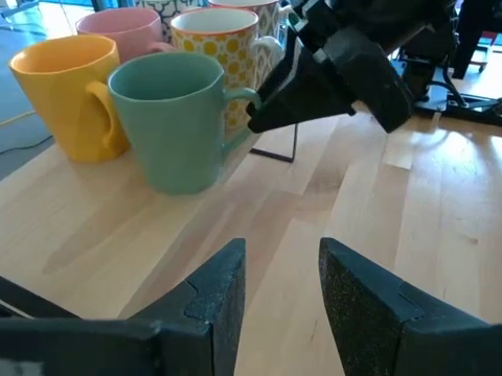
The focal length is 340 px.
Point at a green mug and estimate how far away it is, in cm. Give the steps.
Pixel: (161, 83)
Edge pixels: (163, 53), (219, 173)
Apparent size = sqrt((219 - 163)^2 + (173 - 53)^2) = 132 px
Real size ≈ 11.5 cm
Distance from the camera = focal length * real size / apparent size = 340 * 11.5 / 132 = 29.6 cm
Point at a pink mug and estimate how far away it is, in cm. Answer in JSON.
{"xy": [124, 21], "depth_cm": 37.7}
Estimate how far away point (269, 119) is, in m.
0.258
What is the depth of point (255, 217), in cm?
48.1
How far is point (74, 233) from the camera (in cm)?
27.3
